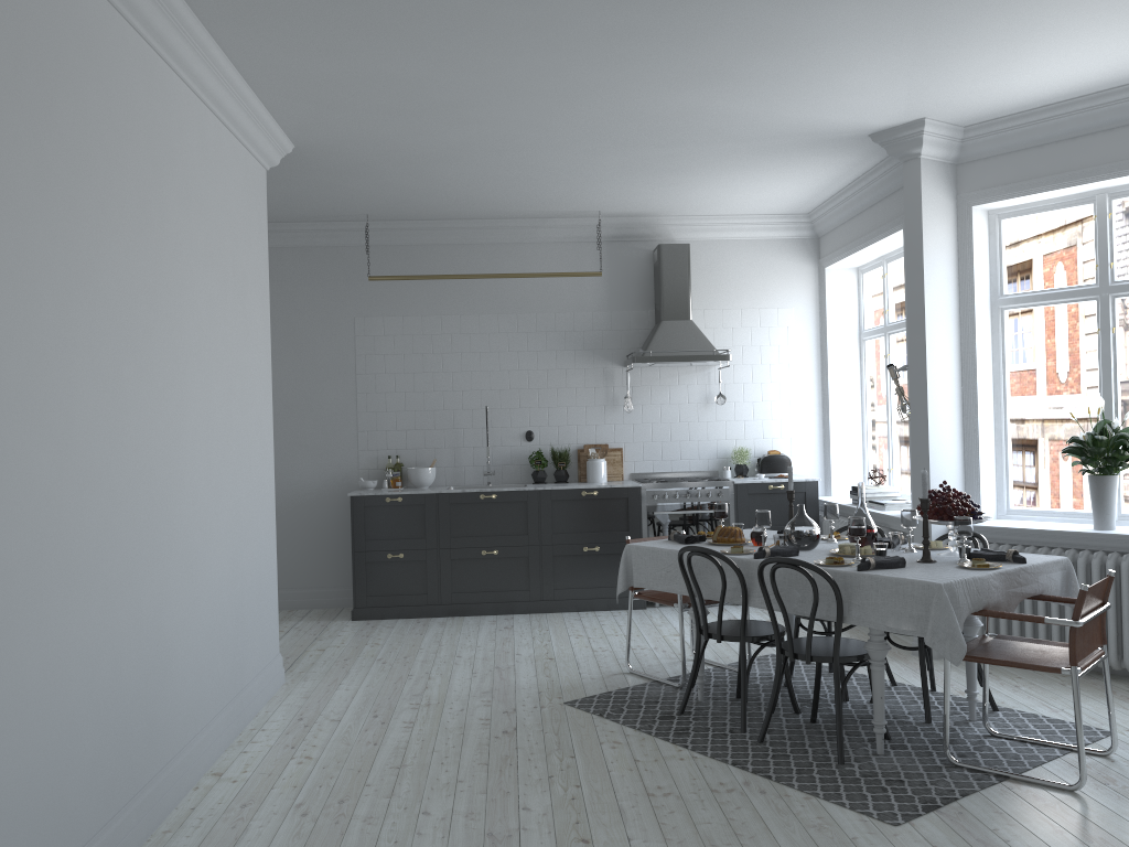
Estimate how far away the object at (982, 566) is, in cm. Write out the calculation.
Edges: (959, 564), (1001, 568)
Actual span ≈ 19.0 cm
Apparent span = √((1001 − 959)² + (568 − 564)²) = 42 px
Focal length ≈ 980 px
Distance = focal length × actual span ÷ apparent span = 980 × 19.0 ÷ 42 = 443.3 cm
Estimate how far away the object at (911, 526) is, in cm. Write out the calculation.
Edges: (907, 509), (915, 551)
Actual span ≈ 22.0 cm
Apparent span = √((915 − 907)² + (551 − 509)²) = 43 px
Distance = focal length × actual span ÷ apparent span = 980 × 22.0 ÷ 43 = 501.4 cm
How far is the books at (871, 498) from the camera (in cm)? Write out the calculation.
Edges: (851, 500), (900, 496)
Actual span ≈ 38.5 cm
Apparent span = √((900 − 851)² + (500 − 496)²) = 49 px
Distance = focal length × actual span ÷ apparent span = 980 × 38.5 ÷ 49 = 770.0 cm
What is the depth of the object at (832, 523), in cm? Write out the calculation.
Edges: (832, 502), (832, 540)
Actual span ≈ 21.6 cm
Apparent span = 540 − 502 = 38 px
Distance = focal length × actual span ÷ apparent span = 980 × 21.6 ÷ 38 = 557.1 cm
